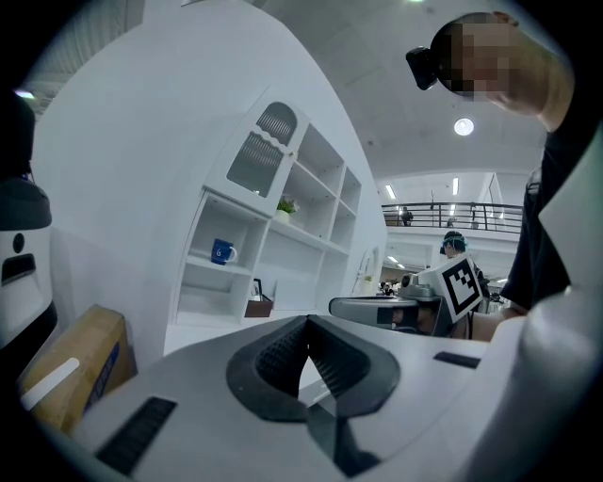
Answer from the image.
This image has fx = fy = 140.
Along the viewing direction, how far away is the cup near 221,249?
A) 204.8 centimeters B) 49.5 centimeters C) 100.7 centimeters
B
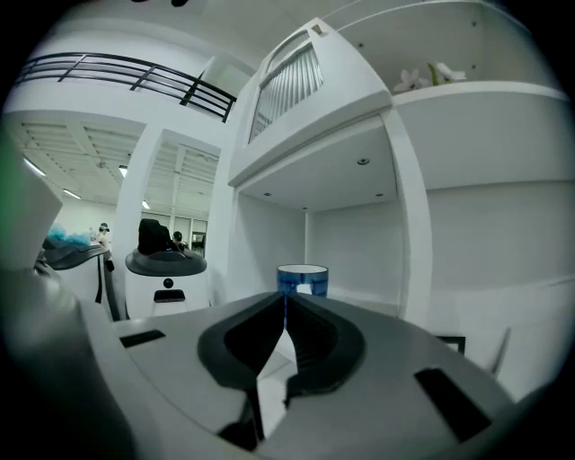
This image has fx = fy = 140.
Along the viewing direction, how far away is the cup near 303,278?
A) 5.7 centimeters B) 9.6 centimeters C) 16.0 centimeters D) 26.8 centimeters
C
